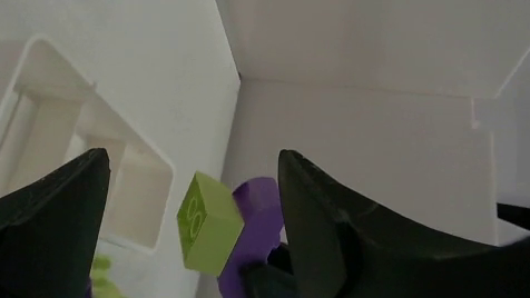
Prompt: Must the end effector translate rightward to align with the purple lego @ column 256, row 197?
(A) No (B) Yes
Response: B

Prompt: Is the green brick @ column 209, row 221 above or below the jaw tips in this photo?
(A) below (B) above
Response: A

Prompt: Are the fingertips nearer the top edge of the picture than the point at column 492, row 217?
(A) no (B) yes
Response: B

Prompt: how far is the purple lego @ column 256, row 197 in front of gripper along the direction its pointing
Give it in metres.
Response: 0.022 meters

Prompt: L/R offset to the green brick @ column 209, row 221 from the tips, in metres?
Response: 0.003 meters to the right

